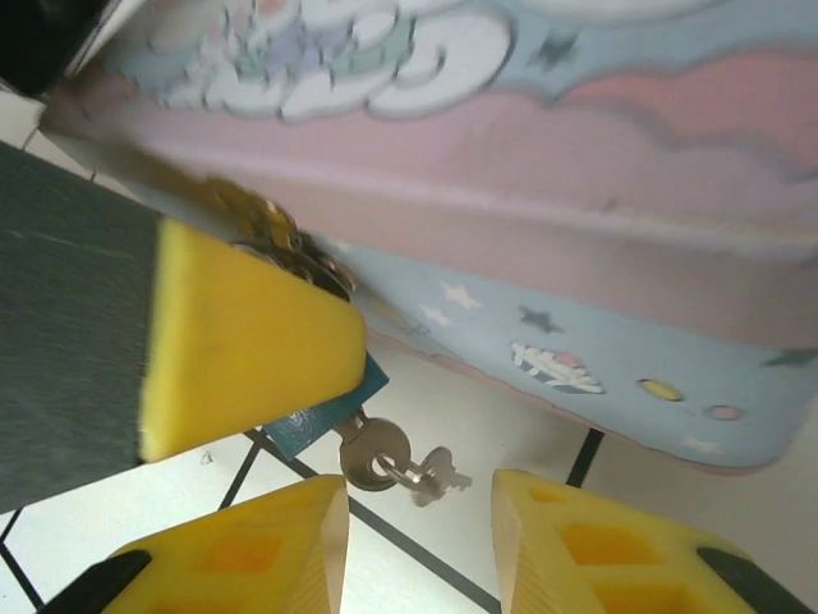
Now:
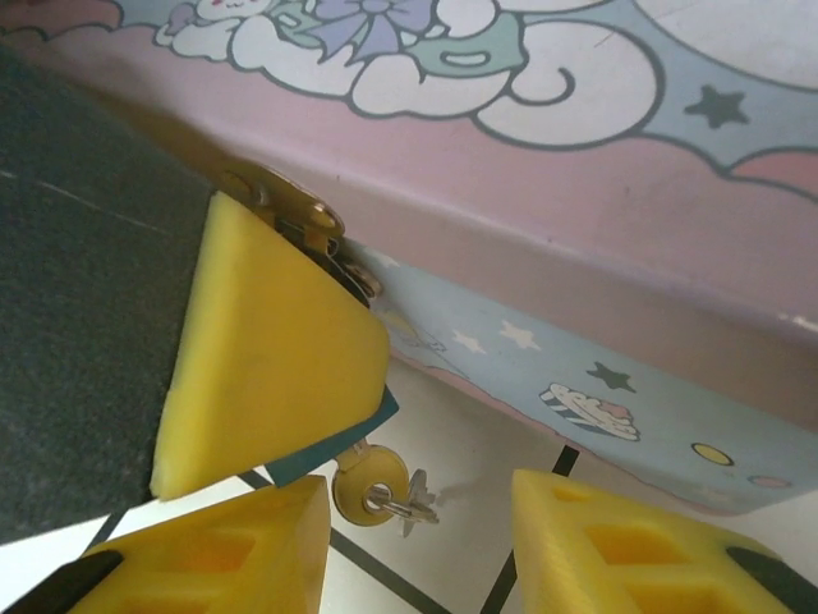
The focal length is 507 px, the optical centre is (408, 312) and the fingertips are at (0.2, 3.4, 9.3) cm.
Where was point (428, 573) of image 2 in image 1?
[454, 544]
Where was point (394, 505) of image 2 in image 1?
[401, 475]
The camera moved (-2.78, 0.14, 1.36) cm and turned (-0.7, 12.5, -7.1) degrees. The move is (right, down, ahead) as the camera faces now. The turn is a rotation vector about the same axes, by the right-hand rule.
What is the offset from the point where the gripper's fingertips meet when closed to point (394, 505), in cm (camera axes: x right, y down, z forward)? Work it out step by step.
Same point in image 1: (401, 475)
Lens distortion: small
Corrected for the turn = (401, 475) rotated by (0.7, -12.5, 7.1) degrees = (268, 464)
Shift in x = 268 - 394 = -126 px
Pixels from centre = 268 - 408 = -140 px
Depth = (focal length * move right - pixels from centre * move ahead) / shift = (507 * (-2.78) - (-140) * 1.36) / (-126) = (-1409.46 - (-190.4)) / (-126) = -1219.06 / (-126) = 9.7 cm
Right of the camera = (x - centre x) * depth / focal length = (394 - 408) * 9.7 / 507 = -0.3 cm
Down from the camera = (y - centre y) * depth / focal length = (505 - 312) * 9.7 / 507 = 3.7 cm
From the fingertips = (right, down, depth) - fingertips = (-0.3, 3.7, 9.7) - (0.2, 3.4, 9.3) = (-0.5, 0.3, 0.4) cm
Between the fingers? yes
